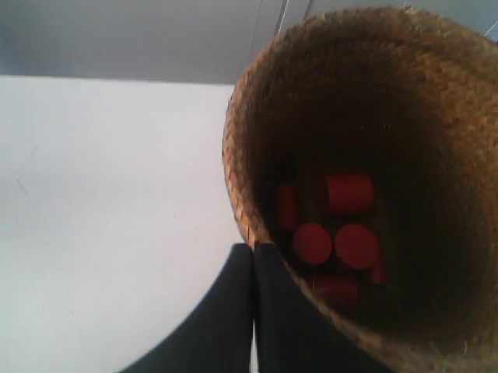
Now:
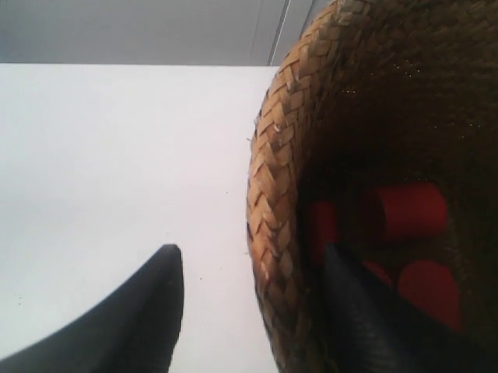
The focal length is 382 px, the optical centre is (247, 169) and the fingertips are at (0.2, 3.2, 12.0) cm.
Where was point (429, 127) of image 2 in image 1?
[357, 128]
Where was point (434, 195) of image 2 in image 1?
[365, 180]
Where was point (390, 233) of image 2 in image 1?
[332, 206]
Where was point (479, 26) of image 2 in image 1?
[369, 57]
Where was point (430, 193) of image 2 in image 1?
[363, 179]
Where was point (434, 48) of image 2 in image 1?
[345, 69]
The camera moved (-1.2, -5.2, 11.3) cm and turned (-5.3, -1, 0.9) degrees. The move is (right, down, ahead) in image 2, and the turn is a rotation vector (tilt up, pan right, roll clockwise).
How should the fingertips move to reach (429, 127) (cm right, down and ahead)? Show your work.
In image 1: (357, 128)
Lens distortion: small
With the camera's turn undone = (357, 128) rotated by (5.3, 1, -0.9) degrees = (365, 90)
Parallax in x = 365 − 429 = -64 px
Pixels from centre = 365 − 247 = 118 px
Depth = (focal length × move right − pixels from centre × move ahead) / parallax = (382 × (-1.2) − 118 × 11.3) / (-64) = (-458.4 − 1333.4) / (-64) = -1791.8 / (-64) = 28.0 cm
Right of the camera ≈ 13.2 cm
Down from the camera ≈ -3.0 cm
From the fingertips = (right, down, depth) − fingertips = (13.2, -3.0, 28.0) − (0.2, 3.2, 12.0) = (13.0, -6.2, 16.0) cm
Would closing now pinch that exact spot? no
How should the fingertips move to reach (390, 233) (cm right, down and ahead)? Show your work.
In image 1: (332, 206)
Lens distortion: small
With the camera's turn undone = (332, 206) rotated by (5.3, 1, -0.9) degrees = (339, 169)
Parallax in y = 169 − 233 = -64 px
Pixels from centre = 169 − 169 = 0 px
Depth = (focal length × move down − pixels from centre × move ahead) / parallax = (382 × (-5.2) − 0 × 11.3) / (-64) = (-1986.4 − 0) / (-64) = -1986.4 / (-64) = 31.0 cm
Right of the camera = (x − centre x) × depth / focal length = (390 − 247) × 31.0 / 382 = 11.6 cm
Down from the camera = (y − centre y) × depth / focal length = (233 − 169) × 31.0 / 382 = 5.2 cm
From the fingertips = (right, down, depth) − fingertips = (11.6, 5.2, 31.0) − (0.2, 3.2, 12.0) = (11.4, 2.0, 19.0) cm
Would closing now pinch that exact spot? no
